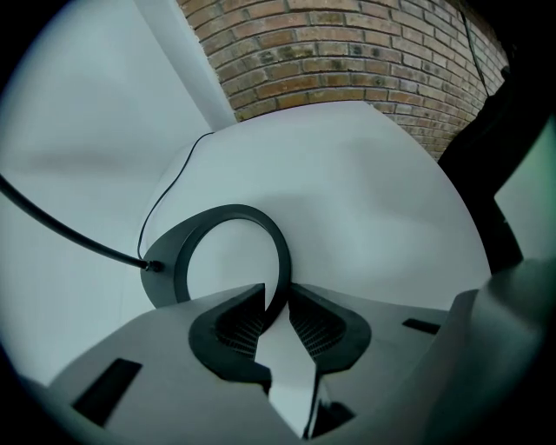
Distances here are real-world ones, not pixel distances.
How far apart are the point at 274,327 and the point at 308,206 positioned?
108 millimetres

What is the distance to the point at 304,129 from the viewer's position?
7.71 inches

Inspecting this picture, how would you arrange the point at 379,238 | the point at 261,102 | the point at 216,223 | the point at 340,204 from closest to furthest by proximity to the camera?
the point at 379,238
the point at 340,204
the point at 216,223
the point at 261,102

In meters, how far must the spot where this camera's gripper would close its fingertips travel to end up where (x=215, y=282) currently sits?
0.065

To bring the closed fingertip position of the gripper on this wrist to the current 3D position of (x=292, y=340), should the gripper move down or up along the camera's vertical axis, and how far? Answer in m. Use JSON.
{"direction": "down", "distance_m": 0.031}

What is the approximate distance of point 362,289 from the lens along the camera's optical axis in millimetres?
79

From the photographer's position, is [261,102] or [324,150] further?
[261,102]

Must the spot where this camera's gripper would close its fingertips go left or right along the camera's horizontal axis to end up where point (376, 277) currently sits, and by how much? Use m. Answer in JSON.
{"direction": "right", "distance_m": 0.068}

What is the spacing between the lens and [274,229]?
0.112 m

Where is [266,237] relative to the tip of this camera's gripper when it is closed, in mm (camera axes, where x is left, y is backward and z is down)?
(16, -10, -39)

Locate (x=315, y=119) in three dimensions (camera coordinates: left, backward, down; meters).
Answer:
(-0.078, -0.209, -0.196)

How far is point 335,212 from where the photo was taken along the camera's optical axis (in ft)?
0.374

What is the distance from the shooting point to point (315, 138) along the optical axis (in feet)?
0.578

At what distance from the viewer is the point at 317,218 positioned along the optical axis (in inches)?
4.55

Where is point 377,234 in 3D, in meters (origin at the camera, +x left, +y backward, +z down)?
(-0.086, -0.095, 0.011)

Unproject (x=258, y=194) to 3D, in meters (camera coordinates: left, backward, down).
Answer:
(0.019, -0.147, -0.031)

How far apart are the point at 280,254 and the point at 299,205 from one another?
52 mm

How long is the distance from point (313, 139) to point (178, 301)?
26.6 centimetres

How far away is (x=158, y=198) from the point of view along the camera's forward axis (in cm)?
21.9

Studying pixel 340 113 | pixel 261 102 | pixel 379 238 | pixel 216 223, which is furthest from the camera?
pixel 261 102

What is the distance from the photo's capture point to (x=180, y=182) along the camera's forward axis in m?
0.218

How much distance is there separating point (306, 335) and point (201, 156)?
1.104 feet

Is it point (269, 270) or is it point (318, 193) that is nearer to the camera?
point (269, 270)

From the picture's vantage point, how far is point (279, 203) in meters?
0.134

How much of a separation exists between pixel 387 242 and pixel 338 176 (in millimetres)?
83

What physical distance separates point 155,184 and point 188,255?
0.888 feet
